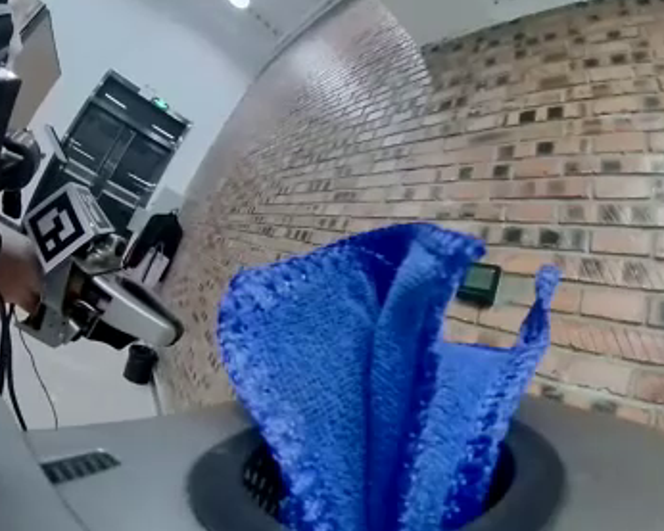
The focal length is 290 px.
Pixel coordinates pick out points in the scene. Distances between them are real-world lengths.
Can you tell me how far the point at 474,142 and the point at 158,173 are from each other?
16.601 ft

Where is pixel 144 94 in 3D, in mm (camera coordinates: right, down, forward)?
(-3076, -2547, 3916)

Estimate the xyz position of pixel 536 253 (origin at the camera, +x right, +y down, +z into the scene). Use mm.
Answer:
(413, -16, 496)

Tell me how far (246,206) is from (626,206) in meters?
1.978

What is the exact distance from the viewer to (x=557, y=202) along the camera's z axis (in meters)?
0.485

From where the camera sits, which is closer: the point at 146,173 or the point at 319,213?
the point at 319,213

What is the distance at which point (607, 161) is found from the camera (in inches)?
16.12

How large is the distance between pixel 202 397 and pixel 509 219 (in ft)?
5.340

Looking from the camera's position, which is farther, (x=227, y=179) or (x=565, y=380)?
(x=227, y=179)

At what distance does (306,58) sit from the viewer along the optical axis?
260.3cm

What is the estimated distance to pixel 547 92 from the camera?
1.816ft

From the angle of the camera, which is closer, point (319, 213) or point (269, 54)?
point (319, 213)

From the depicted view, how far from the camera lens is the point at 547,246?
1.578 ft

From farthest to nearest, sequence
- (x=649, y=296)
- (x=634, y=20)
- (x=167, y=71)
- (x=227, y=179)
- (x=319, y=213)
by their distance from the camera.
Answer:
(x=167, y=71) > (x=227, y=179) > (x=319, y=213) > (x=634, y=20) > (x=649, y=296)

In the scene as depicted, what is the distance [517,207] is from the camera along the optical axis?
55.7 cm

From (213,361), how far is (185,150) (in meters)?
4.199

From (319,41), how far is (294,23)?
185.0 cm

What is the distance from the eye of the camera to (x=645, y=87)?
1.129 feet

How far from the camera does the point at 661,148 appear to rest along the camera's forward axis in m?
0.317

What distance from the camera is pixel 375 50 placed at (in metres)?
1.445

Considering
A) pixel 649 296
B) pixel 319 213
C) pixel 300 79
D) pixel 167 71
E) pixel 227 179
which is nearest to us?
pixel 649 296

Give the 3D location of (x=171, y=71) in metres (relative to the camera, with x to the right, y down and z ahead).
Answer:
(-2.716, -2.967, 3.950)

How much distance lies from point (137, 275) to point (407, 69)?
3327 millimetres
